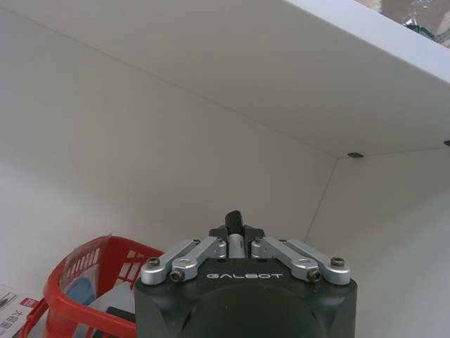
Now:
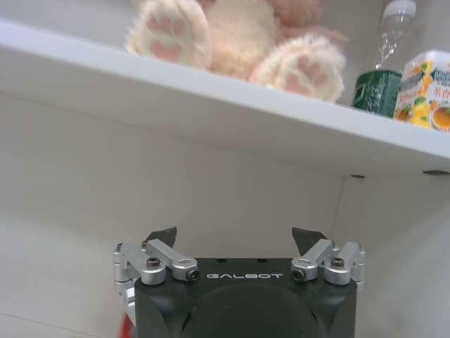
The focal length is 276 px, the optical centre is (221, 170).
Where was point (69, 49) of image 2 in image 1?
out of view
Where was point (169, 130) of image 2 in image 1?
[154, 68]
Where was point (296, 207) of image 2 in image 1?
[282, 183]
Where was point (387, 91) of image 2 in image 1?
hidden
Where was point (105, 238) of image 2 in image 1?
[59, 183]
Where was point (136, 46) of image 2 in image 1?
out of view
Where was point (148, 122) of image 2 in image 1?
[131, 49]
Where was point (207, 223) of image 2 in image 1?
[180, 185]
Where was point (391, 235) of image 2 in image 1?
[390, 217]
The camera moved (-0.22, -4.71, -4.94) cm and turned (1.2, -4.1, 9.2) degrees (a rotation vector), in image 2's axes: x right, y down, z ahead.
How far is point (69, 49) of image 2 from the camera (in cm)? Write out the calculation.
In image 1: out of view, so can't triangulate
Estimated depth ≈ 19.0 cm
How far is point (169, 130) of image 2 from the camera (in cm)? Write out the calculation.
In image 1: (154, 68)
Lens distortion: small
With the camera's turn undone = (154, 68) rotated by (-1.2, 4.1, -9.2) degrees = (160, 86)
Shift in y = 86 - 130 = -44 px
Pixels from centre = 86 - 170 = -84 px
Depth = (focal length * move down - pixels from centre * move ahead) / shift = (276 * (-4.71) - (-84) * (-4.94)) / (-44) = (-1299.96 - 414.96) / (-44) = -1714.92 / (-44) = 39.0 cm
